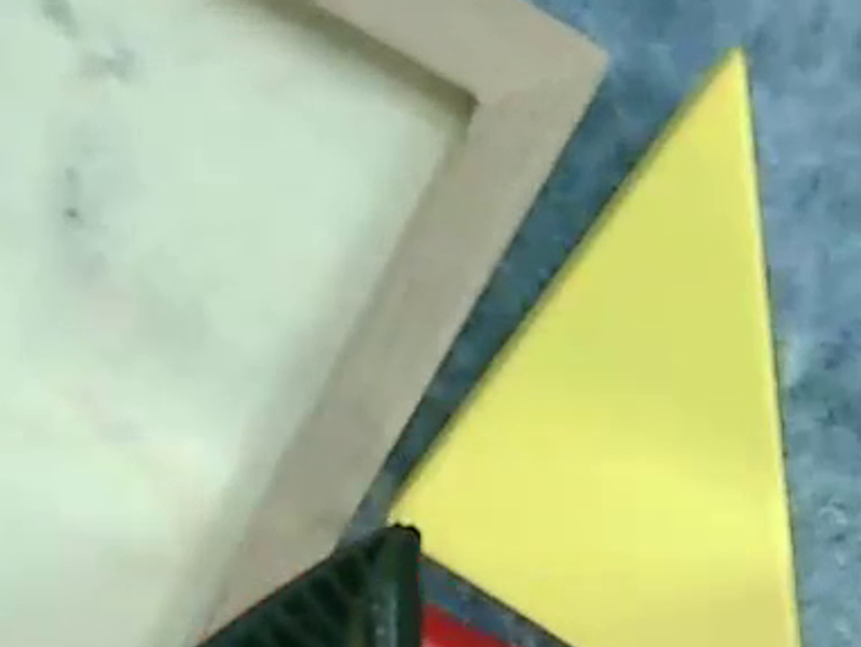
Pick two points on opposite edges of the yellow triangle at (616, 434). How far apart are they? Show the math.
Physical size ≈ 4.1 cm
Edges: (431, 452), (778, 419)
Apparent size = √((778 - 431)² + (452 - 419)²) = 349 px
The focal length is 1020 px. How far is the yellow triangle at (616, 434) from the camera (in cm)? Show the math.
Depth = focal length × physical size / apparent size = 1020 × 4.1 / 349 = 12.0 cm
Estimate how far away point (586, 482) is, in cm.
12.3
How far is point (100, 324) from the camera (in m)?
0.124
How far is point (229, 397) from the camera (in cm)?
12.7
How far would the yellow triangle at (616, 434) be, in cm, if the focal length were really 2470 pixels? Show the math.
Depth = focal length × physical size / apparent size = 2470 × 4.1 / 349 = 29.0 cm
